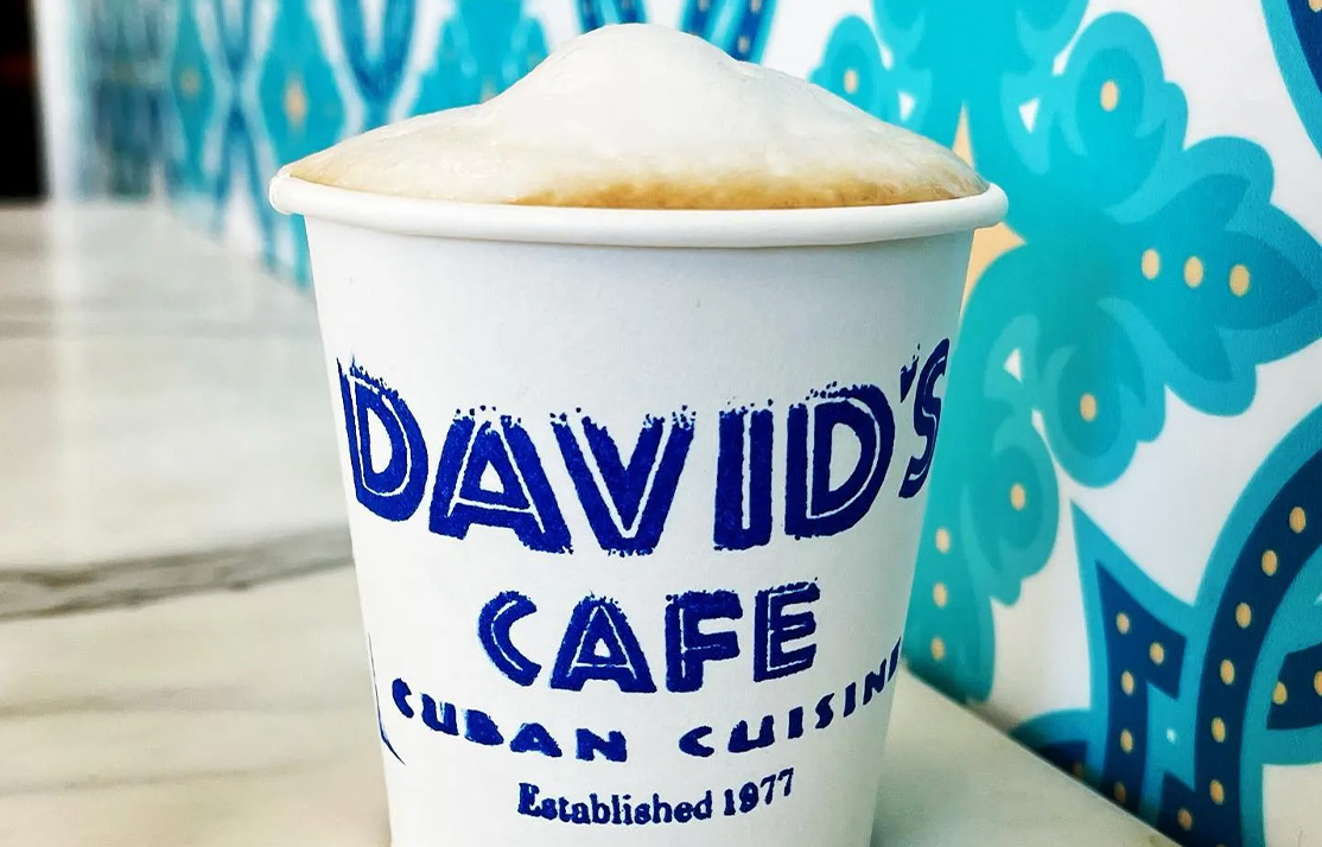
the foam dome on drink at (647,137) actual length ... 8 cm
the foam dome on drink at (647,137) distance from lens ... 20 cm
length (the cup rim at (635,220)) ... 8 cm
